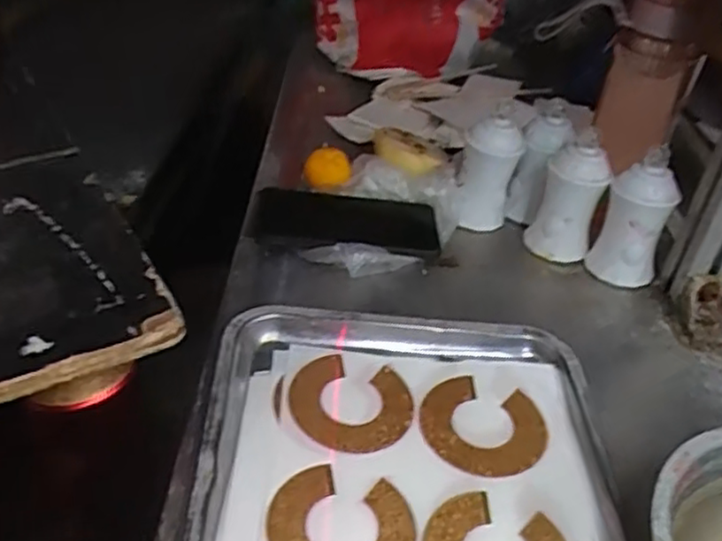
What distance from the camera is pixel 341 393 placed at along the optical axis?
486 mm

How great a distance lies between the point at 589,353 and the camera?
58.3 cm

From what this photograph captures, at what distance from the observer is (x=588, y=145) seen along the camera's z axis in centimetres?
61.9

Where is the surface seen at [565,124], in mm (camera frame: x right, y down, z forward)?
(189, -135, 650)

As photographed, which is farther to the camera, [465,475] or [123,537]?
[123,537]

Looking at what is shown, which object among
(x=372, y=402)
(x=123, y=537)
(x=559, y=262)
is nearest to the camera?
(x=372, y=402)

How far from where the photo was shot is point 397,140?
729 mm

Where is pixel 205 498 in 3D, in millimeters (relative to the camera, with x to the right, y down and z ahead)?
(-86, 126, 390)

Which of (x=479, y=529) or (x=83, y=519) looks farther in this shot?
(x=83, y=519)

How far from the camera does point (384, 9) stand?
90.4 cm

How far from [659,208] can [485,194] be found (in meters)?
0.149

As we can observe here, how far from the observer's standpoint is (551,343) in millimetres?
526

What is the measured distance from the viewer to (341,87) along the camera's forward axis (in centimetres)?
91.7

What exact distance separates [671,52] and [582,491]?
391mm

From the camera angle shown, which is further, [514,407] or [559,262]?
[559,262]

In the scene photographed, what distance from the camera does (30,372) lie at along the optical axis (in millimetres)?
372

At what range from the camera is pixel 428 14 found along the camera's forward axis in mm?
954

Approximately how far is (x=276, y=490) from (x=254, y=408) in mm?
62

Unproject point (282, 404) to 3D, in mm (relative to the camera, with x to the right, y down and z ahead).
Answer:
(-52, 89, 471)

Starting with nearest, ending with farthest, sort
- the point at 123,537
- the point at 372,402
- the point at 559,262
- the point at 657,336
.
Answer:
the point at 372,402, the point at 123,537, the point at 657,336, the point at 559,262

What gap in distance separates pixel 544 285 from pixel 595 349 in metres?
0.078

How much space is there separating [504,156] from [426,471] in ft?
1.058

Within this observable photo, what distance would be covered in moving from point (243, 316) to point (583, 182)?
1.051ft
